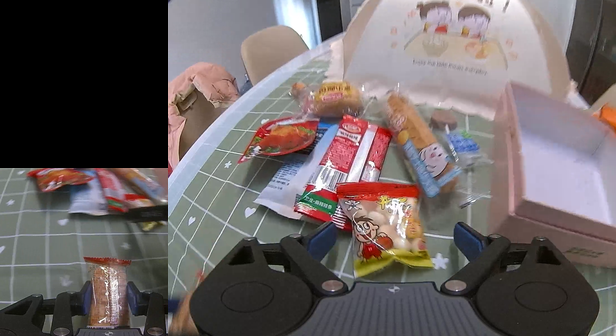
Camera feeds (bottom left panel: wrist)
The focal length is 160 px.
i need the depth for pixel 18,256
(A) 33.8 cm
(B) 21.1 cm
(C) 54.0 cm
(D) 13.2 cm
B
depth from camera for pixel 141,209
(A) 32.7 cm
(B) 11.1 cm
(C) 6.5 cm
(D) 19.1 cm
D
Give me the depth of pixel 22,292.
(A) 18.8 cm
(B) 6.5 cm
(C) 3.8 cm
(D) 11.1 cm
A
